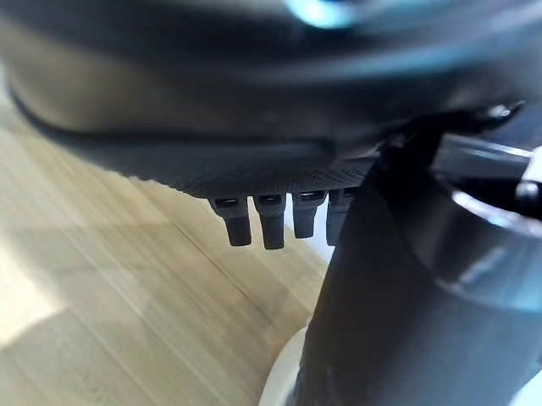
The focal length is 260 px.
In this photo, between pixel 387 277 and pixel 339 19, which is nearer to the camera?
pixel 339 19

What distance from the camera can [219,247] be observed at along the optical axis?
236 mm

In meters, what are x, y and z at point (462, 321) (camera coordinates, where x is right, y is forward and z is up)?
(0.039, 0.058, -0.023)

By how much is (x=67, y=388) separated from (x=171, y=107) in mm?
124

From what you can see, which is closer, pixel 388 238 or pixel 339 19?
pixel 339 19

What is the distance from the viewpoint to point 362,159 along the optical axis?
2.83 inches

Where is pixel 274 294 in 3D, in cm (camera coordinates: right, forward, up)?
(-0.9, 24.8, -7.5)

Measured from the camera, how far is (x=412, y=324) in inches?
2.44

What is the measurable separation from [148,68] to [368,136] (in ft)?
0.158

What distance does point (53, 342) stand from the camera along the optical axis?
11.1cm

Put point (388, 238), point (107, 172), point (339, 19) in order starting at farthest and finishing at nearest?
1. point (107, 172)
2. point (388, 238)
3. point (339, 19)

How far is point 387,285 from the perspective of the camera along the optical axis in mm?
64

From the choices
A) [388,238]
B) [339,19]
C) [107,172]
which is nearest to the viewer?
[339,19]

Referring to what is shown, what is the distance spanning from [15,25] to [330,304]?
9.2 centimetres

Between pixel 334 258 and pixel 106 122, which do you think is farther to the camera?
pixel 334 258

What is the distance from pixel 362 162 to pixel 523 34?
0.129ft

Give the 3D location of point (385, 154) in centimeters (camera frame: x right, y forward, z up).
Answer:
(2.5, 6.5, 1.6)

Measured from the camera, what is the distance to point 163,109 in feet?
0.174

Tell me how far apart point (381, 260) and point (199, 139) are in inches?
2.09

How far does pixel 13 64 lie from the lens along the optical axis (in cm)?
4.4

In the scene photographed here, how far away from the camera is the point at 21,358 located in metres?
0.101

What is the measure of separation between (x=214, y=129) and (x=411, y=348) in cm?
7.0

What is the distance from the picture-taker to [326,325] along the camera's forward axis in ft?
0.275
